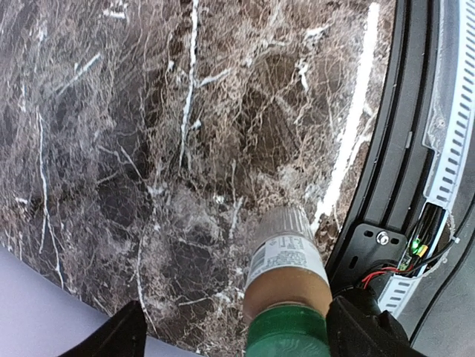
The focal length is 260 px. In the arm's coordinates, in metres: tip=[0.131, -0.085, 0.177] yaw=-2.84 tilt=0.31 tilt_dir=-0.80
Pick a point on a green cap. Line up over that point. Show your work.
Green cap: at (289, 335)
Where the gripper would land: (259, 209)
Offset right in the image ≈ 0.022 m
Offset up in the image ≈ -0.010 m
Image right, in the arm's axes = (cos(yaw), sin(yaw)) = (cos(-2.84), sin(-2.84)) = (-0.955, -0.297)
Image up, in the arm's axes = (-sin(yaw), cos(yaw)) = (0.297, -0.955)
Move = offset right × image right + offset up × image up = 0.022 × (-0.955, -0.297) + (-0.010) × (0.297, -0.955) = (-0.024, 0.003) m
New position = tip + move = (0.131, -0.085) + (-0.024, 0.003) = (0.107, -0.082) m
Distance to move = √((-0.024)² + 0.003²) = 0.024 m
Lined up already (within 0.02 m)? 0.024 ≥ 0.02, so no
